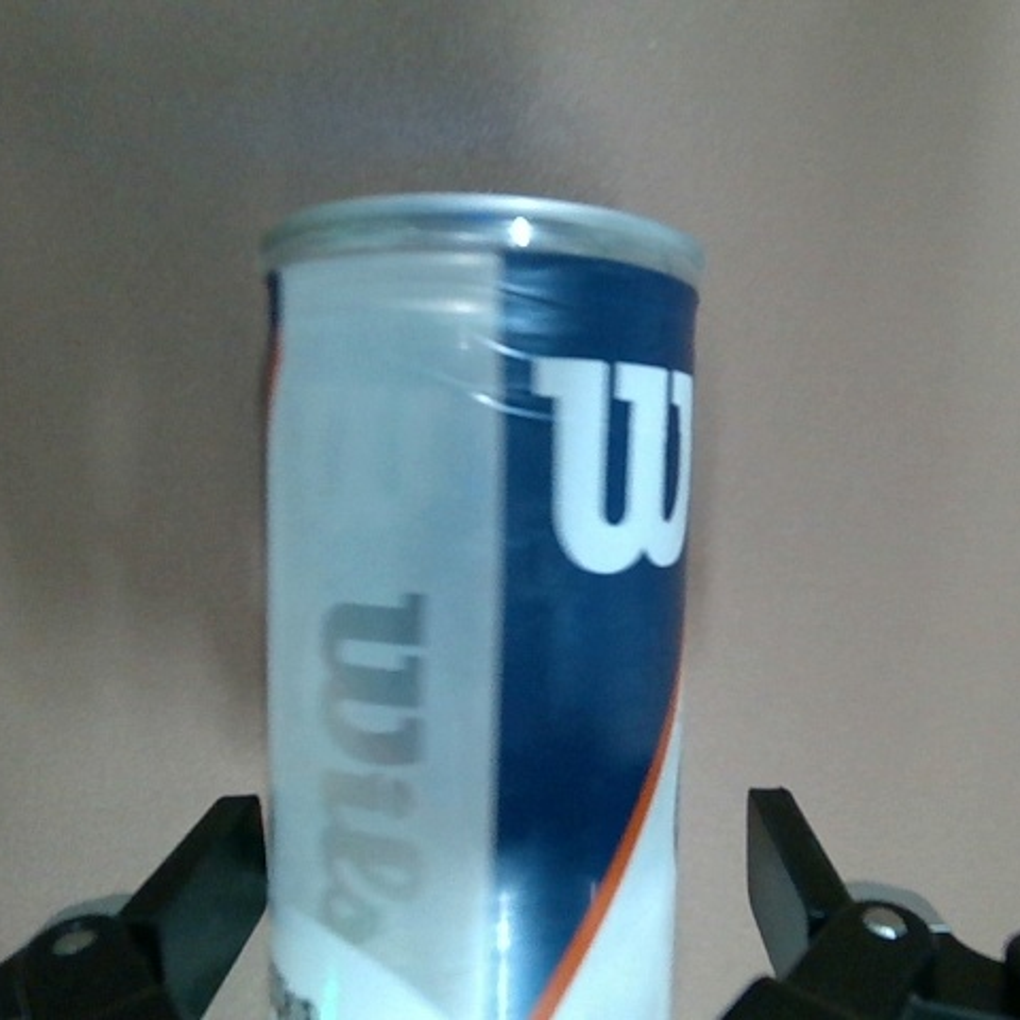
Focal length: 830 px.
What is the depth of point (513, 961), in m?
0.111
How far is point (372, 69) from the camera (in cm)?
17.6
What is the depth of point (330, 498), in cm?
11.2
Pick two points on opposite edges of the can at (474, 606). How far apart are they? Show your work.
Physical size ~ 6.1 cm
Edge pixels: (268, 606), (683, 606)
Apparent size = 683 - 268 = 415 px
